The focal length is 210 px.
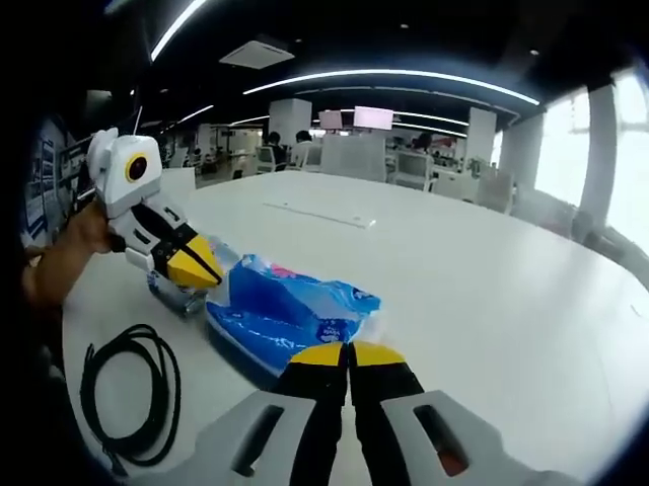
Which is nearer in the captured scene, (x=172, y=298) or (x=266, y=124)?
(x=172, y=298)

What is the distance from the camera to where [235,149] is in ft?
15.047

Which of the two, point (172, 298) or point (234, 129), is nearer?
point (172, 298)

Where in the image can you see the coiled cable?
(127,400)

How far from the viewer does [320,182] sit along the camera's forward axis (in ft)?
2.881

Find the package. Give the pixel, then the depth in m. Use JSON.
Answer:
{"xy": [284, 314], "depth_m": 0.152}

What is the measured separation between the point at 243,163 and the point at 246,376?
18.197ft

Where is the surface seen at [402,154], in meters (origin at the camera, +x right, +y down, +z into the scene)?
(0.725, -1.136, 2.384)

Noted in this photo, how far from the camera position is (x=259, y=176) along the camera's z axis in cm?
100.0

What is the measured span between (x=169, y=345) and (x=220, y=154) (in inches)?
227.54

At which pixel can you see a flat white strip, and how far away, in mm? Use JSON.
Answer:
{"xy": [316, 211], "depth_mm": 518}

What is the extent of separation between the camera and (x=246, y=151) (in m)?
4.719

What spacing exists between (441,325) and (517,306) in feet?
0.485

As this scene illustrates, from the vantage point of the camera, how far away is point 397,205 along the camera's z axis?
0.628 metres

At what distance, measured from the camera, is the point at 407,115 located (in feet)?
14.431

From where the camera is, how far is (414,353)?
0.173m

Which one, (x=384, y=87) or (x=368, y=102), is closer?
(x=384, y=87)

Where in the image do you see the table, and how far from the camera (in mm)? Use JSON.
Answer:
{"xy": [487, 284], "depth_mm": 278}

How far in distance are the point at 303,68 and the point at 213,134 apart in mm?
2858

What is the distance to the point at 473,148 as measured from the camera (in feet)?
13.391

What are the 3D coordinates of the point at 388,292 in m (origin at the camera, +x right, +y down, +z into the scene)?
(0.057, 0.055, 0.256)
